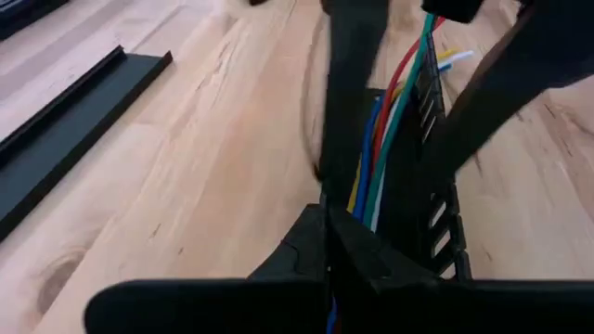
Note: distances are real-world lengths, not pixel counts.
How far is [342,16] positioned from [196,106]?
25.1cm

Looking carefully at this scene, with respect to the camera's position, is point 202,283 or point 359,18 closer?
point 202,283

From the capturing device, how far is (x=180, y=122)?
29.3 cm

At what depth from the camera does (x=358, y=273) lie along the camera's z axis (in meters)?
0.065

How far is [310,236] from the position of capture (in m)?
0.079

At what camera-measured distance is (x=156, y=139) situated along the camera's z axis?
28.1 centimetres

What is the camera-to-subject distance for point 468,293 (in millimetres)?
35

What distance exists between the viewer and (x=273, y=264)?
0.065 m

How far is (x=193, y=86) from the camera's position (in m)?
0.327

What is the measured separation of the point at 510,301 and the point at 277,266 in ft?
0.134

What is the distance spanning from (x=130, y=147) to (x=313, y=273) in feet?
0.882

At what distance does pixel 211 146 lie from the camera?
10.75 inches

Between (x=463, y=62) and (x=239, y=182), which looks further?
(x=463, y=62)

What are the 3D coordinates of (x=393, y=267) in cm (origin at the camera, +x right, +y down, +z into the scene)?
(2.0, 2.1, 6.3)

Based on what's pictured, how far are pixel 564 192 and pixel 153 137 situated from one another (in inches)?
13.88

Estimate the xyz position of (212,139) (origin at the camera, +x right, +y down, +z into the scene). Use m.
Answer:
(-0.081, -0.028, 0.278)

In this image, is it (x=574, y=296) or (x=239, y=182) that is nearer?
(x=574, y=296)
